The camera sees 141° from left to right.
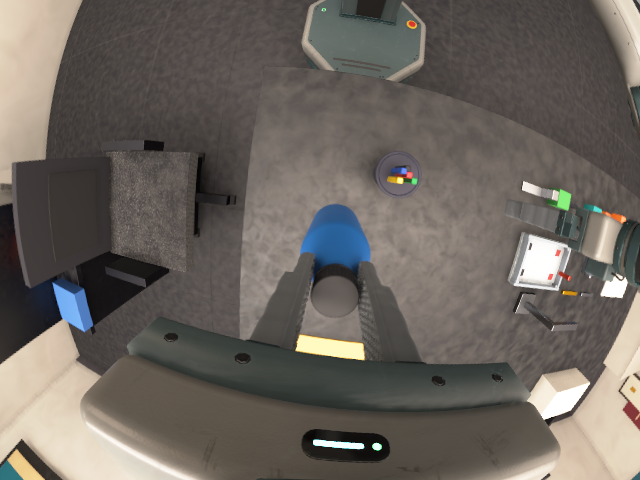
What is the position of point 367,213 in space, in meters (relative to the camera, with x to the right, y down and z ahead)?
(0.112, -0.062, 0.604)

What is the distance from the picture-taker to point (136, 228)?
2.955ft

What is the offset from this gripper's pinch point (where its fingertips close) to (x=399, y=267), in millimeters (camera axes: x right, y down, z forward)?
(188, 45, 427)

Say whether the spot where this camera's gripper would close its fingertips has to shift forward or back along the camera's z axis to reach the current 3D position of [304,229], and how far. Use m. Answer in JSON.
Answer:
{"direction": "forward", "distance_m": 0.417}

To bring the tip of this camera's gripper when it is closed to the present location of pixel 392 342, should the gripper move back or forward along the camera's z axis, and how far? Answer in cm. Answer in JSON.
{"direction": "back", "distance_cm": 10.6}

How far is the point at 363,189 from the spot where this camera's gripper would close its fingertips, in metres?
0.419

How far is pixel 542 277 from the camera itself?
1.977ft

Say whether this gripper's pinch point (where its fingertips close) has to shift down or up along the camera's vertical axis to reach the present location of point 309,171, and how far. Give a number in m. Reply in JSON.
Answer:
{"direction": "up", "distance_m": 0.183}

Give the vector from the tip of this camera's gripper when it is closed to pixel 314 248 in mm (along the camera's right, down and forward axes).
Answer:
(-17, -18, 10)

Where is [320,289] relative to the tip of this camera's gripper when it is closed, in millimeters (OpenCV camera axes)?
(-12, 7, -43)

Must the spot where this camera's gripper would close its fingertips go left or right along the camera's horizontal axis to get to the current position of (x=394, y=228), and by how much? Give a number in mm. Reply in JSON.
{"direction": "right", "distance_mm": 167}

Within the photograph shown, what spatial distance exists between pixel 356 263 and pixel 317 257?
0.031m

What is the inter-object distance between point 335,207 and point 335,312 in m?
0.182

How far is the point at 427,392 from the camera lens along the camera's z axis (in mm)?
60

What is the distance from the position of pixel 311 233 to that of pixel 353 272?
69 mm

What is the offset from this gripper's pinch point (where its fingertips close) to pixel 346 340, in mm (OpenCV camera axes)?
(63, 260, 490)

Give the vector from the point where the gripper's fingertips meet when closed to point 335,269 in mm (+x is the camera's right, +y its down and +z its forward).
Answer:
(-2, -5, -37)

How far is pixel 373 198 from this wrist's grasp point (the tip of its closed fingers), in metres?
0.421

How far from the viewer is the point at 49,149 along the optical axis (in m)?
1.330

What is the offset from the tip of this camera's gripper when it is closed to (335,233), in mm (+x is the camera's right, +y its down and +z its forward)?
(1, -30, 14)
